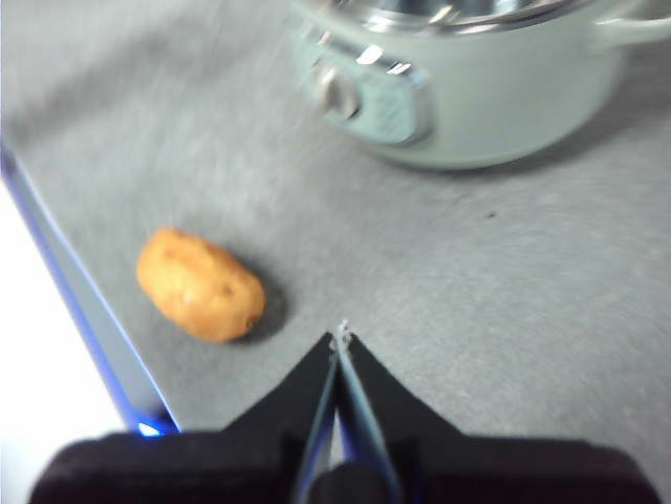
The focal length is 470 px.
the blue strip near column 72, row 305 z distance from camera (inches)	14.5
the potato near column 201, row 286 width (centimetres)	5.8
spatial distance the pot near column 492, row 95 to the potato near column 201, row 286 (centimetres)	21.0
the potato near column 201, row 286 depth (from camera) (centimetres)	29.8
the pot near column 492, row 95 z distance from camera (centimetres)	27.7
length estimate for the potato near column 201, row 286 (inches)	3.7
